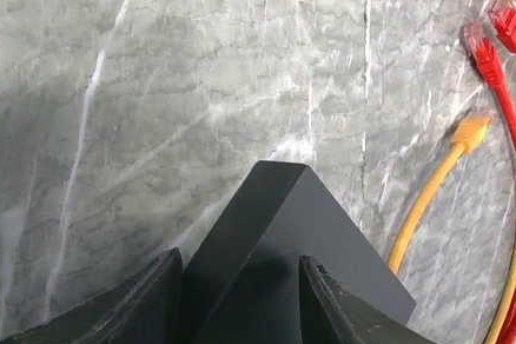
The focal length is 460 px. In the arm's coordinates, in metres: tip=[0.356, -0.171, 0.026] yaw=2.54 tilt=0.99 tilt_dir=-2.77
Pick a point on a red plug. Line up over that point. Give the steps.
Red plug: at (507, 19)
Where the gripper would land: (236, 265)
Gap right in the image ≈ 0.198 m
Gap up in the image ≈ 0.115 m
Image right, in the arm's axes = (cos(yaw), sin(yaw)) = (cos(2.54), sin(2.54)) = (-0.824, 0.566)
Image up, in the arm's axes = (-sin(yaw), cos(yaw)) = (-0.566, -0.824)
Move = gap right * image right + gap up * image up = 0.198 * (-0.824, 0.566) + 0.115 * (-0.566, -0.824) = (-0.228, 0.017) m
New position = tip + move = (0.356, -0.171) + (-0.228, 0.017) = (0.128, -0.154) m
Distance to move = sqrt((-0.228)^2 + 0.017^2) = 0.229 m
Already lined up (within 0.02 m)? 0.229 >= 0.02, so no
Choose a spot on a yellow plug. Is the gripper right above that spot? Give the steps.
Yellow plug: at (470, 133)
Where the gripper would land: (236, 265)
Gap right in the image ≈ 0.159 m
Gap up in the image ≈ 0.049 m
Image right, in the arm's axes = (cos(yaw), sin(yaw)) = (cos(2.54), sin(2.54)) = (-0.824, 0.566)
Image up, in the arm's axes = (-sin(yaw), cos(yaw)) = (-0.566, -0.824)
Move = gap right * image right + gap up * image up = 0.159 * (-0.824, 0.566) + 0.049 * (-0.566, -0.824) = (-0.159, 0.050) m
New position = tip + move = (0.356, -0.171) + (-0.159, 0.050) = (0.197, -0.121) m
Distance to move = sqrt((-0.159)^2 + 0.050^2) = 0.167 m
Lined up (within 0.02 m)? 0.167 >= 0.02, so no
